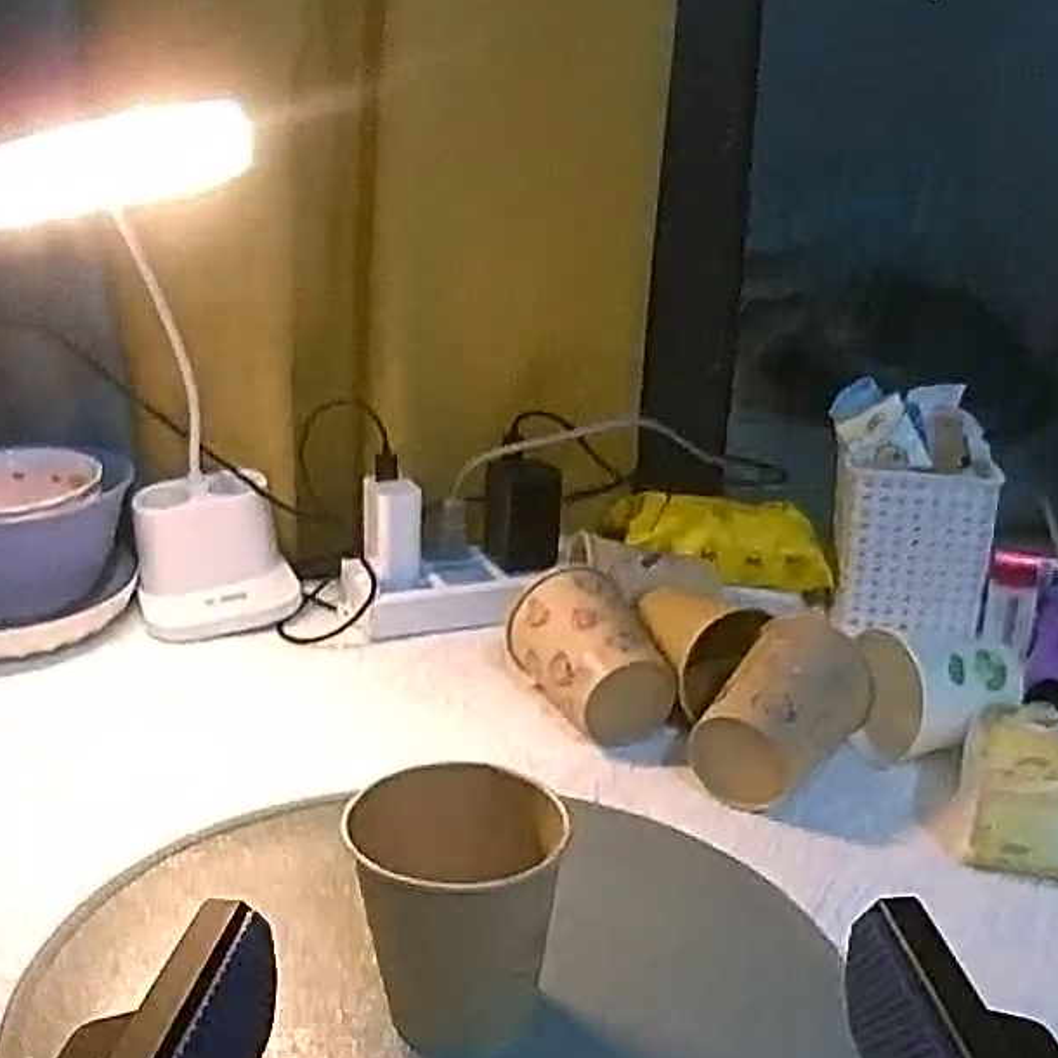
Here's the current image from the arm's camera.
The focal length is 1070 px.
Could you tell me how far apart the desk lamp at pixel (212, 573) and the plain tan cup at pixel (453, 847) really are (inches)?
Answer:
14.6
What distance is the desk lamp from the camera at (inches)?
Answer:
26.3
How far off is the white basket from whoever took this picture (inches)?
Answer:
25.2
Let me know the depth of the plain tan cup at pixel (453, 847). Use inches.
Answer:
14.5
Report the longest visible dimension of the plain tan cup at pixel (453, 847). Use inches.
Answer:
3.8
